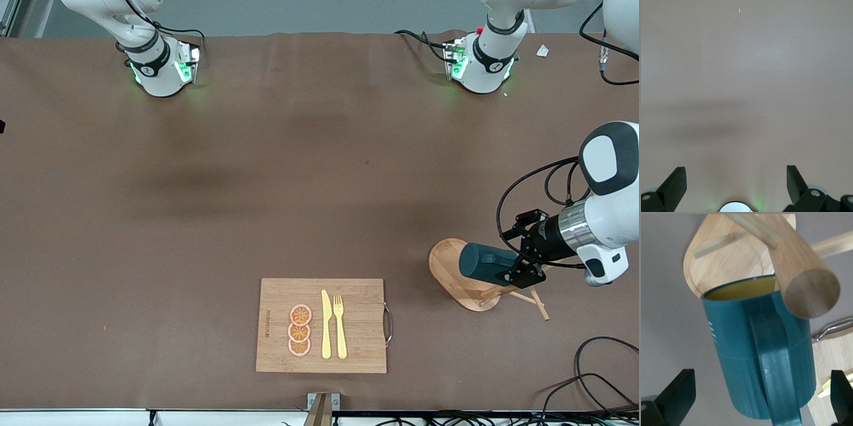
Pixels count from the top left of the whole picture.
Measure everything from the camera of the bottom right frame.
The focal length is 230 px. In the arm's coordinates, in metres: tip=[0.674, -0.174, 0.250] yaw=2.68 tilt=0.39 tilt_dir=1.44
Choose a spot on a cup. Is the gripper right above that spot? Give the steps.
Cup: pixel (734, 352)
Where the gripper would land: (762, 383)
Offset right in the picture ≈ -0.016 m
Offset up in the picture ≈ 0.033 m
Picture right, in the arm's axes = (cos(yaw), sin(yaw)) = (cos(2.68), sin(2.68)) = (-0.895, 0.445)
Picture up, in the arm's axes = (-sin(yaw), cos(yaw)) = (-0.445, -0.895)
Move = offset right · picture right + offset up · picture up = -0.016 · (-0.895, 0.445) + 0.033 · (-0.445, -0.895) = (0.000, -0.037) m
New position = tip + move = (0.674, -0.174) + (0.000, -0.037) = (0.674, -0.211) m
Distance to move = √(0.000² + (-0.037)²) = 0.037 m
Lined up (within 0.02 m)? 0.037 ≥ 0.02, so no
